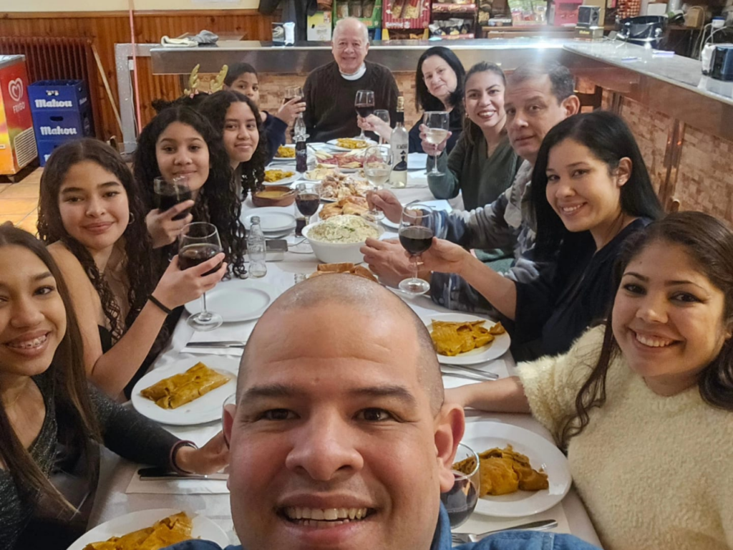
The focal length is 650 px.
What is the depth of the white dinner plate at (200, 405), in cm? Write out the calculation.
Opposite edges: (130, 396), (236, 388)
True size ≈ 22.4 cm
Size in pixels = √((236 − 130)² + (396 − 388)²) = 106 px
Depth = focal length × true size / size in pixels = 650 × 22.4 / 106 = 137.4 cm
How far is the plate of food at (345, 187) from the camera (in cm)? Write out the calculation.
Opposite edges: (319, 193), (371, 185)
True size ≈ 22.2 cm
Size in pixels = √((371 − 319)² + (193 − 185)²) = 53 px
Depth = focal length × true size / size in pixels = 650 × 22.2 / 53 = 272.3 cm
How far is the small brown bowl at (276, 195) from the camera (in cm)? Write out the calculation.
Opposite edges: (251, 196), (295, 196)
True size ≈ 18.2 cm
Size in pixels = 295 − 251 = 44 px
Depth = focal length × true size / size in pixels = 650 × 18.2 / 44 = 268.9 cm
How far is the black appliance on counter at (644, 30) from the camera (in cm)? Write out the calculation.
Opposite edges: (618, 32), (664, 32)
True size ≈ 33.7 cm
Size in pixels = 664 − 618 = 46 px
Depth = focal length × true size / size in pixels = 650 × 33.7 / 46 = 476.2 cm
